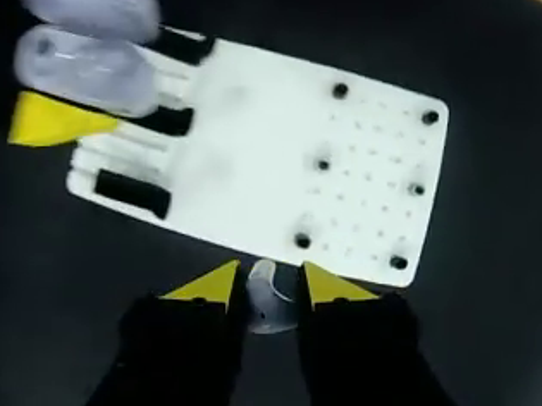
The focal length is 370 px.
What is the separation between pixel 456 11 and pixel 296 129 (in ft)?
0.670

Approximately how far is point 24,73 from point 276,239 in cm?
21.5

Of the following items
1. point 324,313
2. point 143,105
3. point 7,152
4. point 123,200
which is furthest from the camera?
point 7,152

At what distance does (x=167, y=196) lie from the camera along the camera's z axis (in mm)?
251

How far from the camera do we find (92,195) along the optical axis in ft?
0.912

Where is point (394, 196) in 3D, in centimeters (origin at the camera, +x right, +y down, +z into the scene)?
(9.9, -0.3, 28.2)

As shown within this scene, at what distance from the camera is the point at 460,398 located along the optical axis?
29.5 centimetres

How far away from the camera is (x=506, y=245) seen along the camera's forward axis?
29.1 centimetres

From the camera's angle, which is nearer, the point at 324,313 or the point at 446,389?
the point at 324,313

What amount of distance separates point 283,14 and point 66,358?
14.83 inches

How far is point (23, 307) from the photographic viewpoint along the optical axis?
283mm

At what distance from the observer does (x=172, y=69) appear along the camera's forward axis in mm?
275

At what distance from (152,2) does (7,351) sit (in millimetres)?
376

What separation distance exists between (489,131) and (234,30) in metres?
0.249

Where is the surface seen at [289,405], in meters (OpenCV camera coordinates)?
(0.015, 0.185, 0.293)

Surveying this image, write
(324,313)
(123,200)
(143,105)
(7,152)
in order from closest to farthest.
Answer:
1. (324,313)
2. (143,105)
3. (123,200)
4. (7,152)

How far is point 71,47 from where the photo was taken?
0.323 ft

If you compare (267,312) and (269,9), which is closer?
(267,312)

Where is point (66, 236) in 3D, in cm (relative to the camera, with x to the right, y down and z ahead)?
(-17.8, 3.6, 28.4)

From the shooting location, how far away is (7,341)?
0.283m

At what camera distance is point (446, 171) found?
288mm

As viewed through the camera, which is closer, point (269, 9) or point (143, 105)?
point (143, 105)

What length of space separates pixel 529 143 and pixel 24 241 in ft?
1.600
